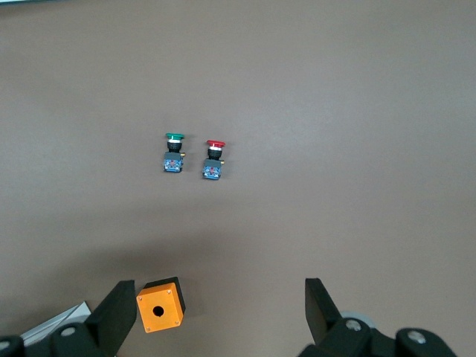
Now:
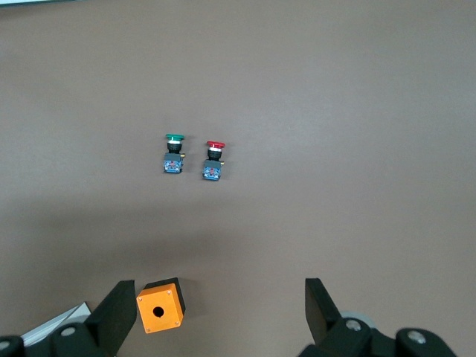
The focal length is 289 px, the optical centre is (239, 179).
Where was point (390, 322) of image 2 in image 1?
[389, 322]
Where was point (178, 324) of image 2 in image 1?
[178, 324]
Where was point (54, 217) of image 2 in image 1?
[54, 216]
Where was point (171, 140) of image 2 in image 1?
[171, 139]
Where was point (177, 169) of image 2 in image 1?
[177, 169]
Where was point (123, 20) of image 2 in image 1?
[123, 19]
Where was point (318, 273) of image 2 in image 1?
[318, 273]
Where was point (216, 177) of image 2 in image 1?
[216, 176]
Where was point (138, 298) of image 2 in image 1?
[138, 297]
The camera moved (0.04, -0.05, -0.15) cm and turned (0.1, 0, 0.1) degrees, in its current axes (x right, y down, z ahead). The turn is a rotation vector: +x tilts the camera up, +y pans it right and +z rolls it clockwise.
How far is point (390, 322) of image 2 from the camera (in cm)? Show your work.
In image 1: (389, 322)
Lens distortion: small
With the camera's turn undone = (389, 322) rotated by (-0.1, 0, -0.1) degrees = (389, 322)
Shift in x = 389 − 390 = -1 px, too small to triangulate
Depth by eye ≈ 63.9 cm
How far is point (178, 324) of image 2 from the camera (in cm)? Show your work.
In image 1: (178, 324)
Lens distortion: small
With the camera's turn undone = (178, 324) rotated by (-0.1, 0, -0.1) degrees = (178, 325)
Shift in y = 325 − 324 = 1 px, too small to triangulate
Depth by eye ≈ 57.1 cm
